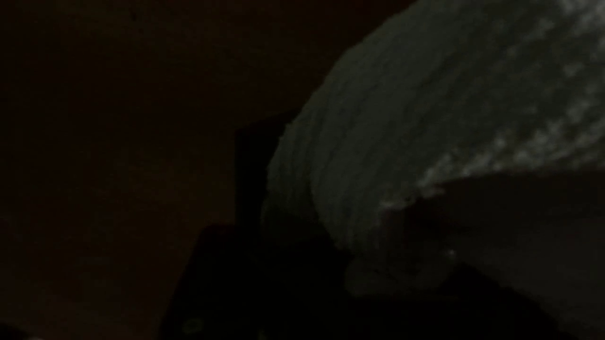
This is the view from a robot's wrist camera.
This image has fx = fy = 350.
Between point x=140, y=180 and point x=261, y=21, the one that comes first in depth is point x=261, y=21.
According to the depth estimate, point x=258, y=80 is 252 mm from the camera.
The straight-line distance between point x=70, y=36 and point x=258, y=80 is 166 mm.
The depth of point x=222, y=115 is 267 mm.
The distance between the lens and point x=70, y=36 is 282 mm.
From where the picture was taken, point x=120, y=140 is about 299 mm away.
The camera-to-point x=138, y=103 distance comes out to 283 mm.
